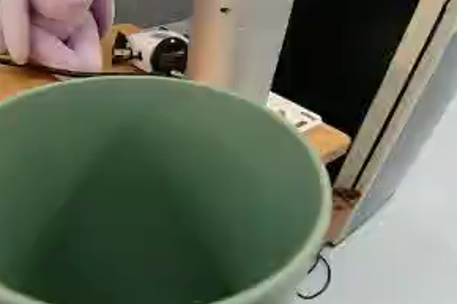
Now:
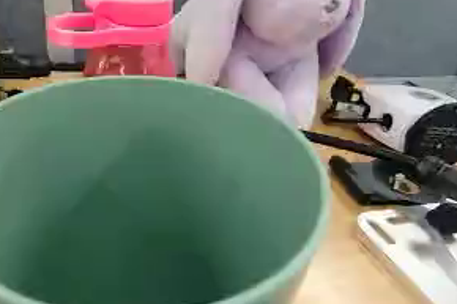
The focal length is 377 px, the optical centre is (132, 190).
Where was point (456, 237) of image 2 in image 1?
hidden
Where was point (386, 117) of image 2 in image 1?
[139, 53]
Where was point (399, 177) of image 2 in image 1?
hidden
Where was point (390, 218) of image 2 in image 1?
hidden
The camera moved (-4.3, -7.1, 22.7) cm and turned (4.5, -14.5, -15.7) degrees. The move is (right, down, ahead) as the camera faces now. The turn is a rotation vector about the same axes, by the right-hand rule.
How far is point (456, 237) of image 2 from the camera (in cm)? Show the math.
Same point in image 1: hidden, so can't triangulate
Depth ≈ 29.4 cm
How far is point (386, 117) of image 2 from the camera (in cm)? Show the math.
Same point in image 1: (139, 53)
Lens distortion: small
With the camera's turn undone = (139, 53) rotated by (-4.5, 14.5, 15.7) degrees = (269, 100)
Parallax in x = 269 - 386 = -117 px
Pixels from centre = 269 - 132 = 137 px
Depth = (focal length * move right - pixels from centre * move ahead) / parallax = (377 * (-4.3) - 137 * 22.7) / (-117) = (-1621.1 - 3109.9) / (-117) = -4731 / (-117) = 40.4 cm
